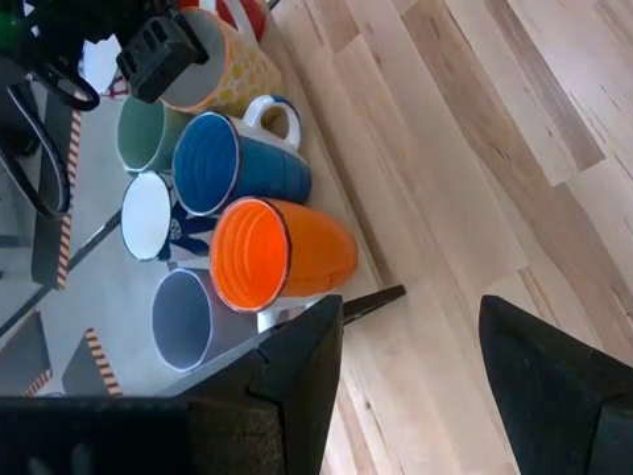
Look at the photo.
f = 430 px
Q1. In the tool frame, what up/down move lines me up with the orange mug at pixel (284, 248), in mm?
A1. down: 51 mm

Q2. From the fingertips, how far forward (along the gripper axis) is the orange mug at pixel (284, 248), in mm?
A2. 182 mm

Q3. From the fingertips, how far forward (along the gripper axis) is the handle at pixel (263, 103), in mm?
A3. 268 mm

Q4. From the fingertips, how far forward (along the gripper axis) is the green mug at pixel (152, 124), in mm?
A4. 346 mm

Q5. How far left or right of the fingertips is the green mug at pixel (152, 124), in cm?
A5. left: 24.0 cm

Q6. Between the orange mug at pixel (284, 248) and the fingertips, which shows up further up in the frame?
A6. the orange mug at pixel (284, 248)

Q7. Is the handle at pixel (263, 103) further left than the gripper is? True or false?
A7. true

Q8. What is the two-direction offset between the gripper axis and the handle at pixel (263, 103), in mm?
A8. left: 105 mm, up: 43 mm

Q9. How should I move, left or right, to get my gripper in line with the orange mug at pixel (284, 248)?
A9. left

